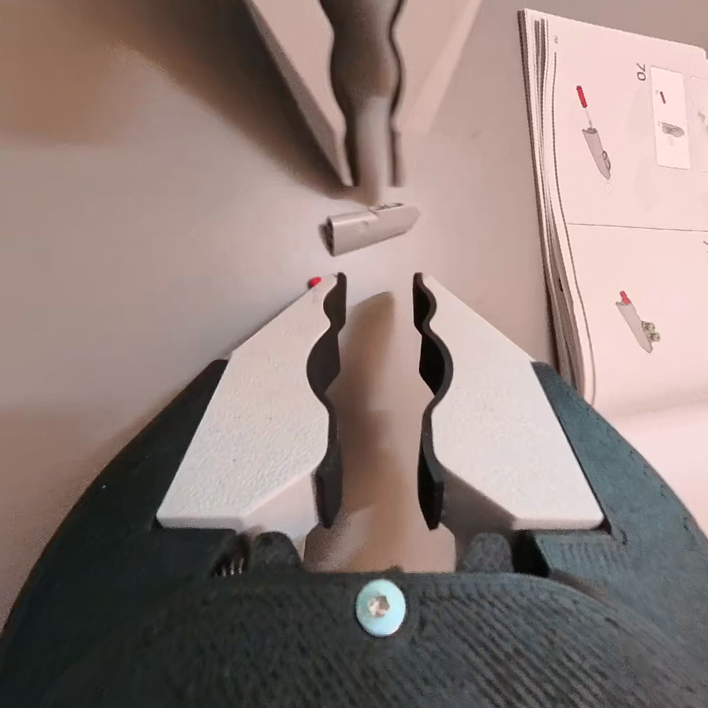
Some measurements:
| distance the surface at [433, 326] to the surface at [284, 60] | 0.091 metres |
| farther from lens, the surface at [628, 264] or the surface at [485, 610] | The surface at [628, 264] |
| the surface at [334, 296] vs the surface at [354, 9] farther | The surface at [354, 9] |
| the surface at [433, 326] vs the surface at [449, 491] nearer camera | The surface at [449, 491] |
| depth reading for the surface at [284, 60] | 0.118 metres |
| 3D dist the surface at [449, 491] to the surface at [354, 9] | 0.188 metres |
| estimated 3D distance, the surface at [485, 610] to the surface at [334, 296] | 0.085 metres |
